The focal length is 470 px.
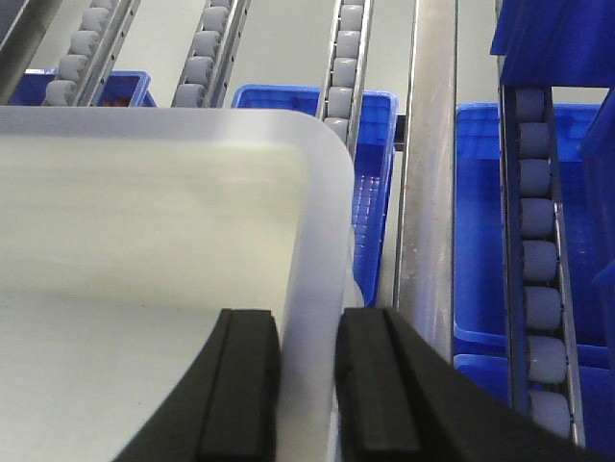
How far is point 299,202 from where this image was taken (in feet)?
0.61

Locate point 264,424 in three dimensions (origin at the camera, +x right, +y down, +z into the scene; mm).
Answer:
(-7, 34, 76)

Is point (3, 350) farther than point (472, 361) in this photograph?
No

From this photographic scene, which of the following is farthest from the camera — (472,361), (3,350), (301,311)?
(472,361)

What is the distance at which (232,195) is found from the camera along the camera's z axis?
19.2 centimetres

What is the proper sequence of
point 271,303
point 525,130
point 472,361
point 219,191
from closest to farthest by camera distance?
point 219,191, point 271,303, point 525,130, point 472,361

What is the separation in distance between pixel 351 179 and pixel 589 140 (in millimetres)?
305

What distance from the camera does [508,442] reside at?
6.5 centimetres

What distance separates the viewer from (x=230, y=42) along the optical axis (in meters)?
0.52

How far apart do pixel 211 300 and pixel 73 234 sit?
9.8cm

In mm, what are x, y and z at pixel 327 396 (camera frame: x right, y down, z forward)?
(4, 41, 109)

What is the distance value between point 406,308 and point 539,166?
7.06 inches

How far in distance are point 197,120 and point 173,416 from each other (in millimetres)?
121

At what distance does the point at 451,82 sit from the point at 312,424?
0.36 m

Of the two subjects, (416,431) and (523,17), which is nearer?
(416,431)

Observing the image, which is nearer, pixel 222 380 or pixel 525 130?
pixel 222 380

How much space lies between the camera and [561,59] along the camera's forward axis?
40.7 centimetres

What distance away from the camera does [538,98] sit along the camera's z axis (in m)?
0.43

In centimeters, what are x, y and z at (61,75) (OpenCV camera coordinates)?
(-27.2, -15.3, 52.8)

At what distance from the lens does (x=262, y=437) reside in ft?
0.24

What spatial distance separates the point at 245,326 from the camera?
0.338ft

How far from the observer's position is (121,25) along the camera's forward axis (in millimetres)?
564

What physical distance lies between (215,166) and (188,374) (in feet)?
0.34
